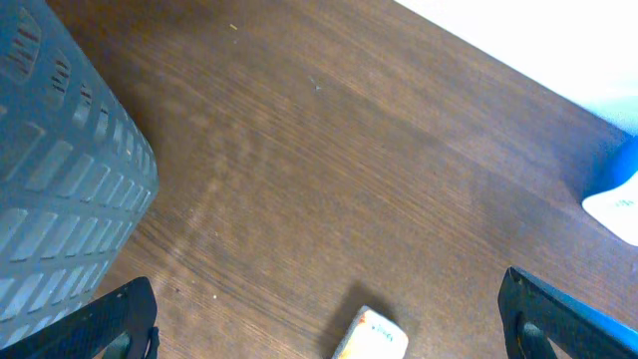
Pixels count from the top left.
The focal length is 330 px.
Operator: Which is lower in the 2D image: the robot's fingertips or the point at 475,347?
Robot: the point at 475,347
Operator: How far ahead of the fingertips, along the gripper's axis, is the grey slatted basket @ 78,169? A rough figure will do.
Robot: 9 cm
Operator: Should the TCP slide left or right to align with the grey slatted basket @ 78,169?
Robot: left
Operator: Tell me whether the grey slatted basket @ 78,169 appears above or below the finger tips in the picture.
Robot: above
